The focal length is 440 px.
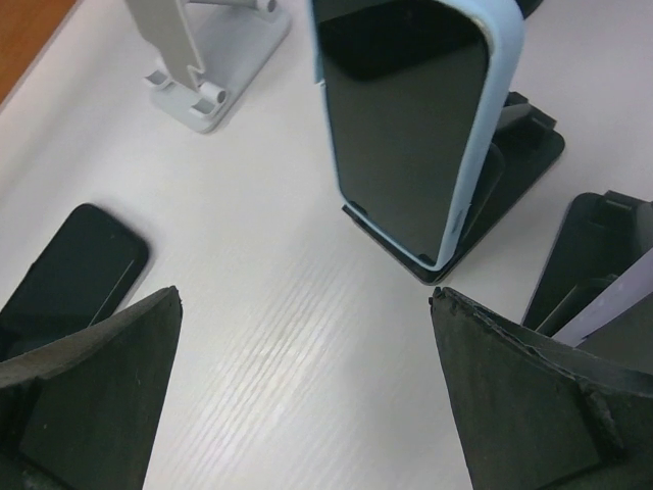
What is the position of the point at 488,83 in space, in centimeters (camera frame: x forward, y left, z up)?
(11.9, -4.3, 4.3)

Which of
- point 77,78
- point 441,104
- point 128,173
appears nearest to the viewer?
point 441,104

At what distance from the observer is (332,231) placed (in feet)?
0.90

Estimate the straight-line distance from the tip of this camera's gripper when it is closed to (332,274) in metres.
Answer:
0.12

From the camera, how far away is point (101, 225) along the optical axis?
1.003 feet

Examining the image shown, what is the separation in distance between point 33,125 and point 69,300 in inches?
6.73

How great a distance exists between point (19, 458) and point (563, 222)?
0.830ft

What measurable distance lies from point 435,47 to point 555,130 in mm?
173

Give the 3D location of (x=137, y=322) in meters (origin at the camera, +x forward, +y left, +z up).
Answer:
(0.110, 0.048, -0.020)

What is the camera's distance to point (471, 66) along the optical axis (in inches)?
4.66

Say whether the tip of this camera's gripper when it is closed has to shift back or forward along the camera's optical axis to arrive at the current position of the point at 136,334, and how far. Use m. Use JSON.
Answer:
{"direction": "back", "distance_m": 0.040}

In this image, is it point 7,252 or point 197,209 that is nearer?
point 197,209

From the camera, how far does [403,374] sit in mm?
243

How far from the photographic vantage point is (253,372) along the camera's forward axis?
262 mm

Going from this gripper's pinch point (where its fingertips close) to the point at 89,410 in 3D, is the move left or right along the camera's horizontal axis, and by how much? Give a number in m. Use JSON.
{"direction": "left", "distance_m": 0.040}

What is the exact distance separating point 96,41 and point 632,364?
0.43 m

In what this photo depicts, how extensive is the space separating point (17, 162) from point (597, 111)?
424 mm

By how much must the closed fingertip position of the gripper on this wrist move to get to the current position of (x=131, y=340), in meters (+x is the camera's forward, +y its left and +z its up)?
(-0.043, 0.041, -0.006)

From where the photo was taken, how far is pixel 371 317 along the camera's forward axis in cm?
25.5

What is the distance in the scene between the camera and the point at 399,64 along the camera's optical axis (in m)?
0.14

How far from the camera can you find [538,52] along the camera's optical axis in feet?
0.91

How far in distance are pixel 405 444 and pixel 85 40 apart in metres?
0.41

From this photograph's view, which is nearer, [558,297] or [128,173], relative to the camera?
[558,297]

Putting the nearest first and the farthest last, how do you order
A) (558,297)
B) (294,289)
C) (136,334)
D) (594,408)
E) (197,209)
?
(594,408), (136,334), (558,297), (294,289), (197,209)

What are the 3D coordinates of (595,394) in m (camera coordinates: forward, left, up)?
(0.066, -0.040, -0.022)

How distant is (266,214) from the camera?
0.29m

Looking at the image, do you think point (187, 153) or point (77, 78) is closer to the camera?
point (187, 153)
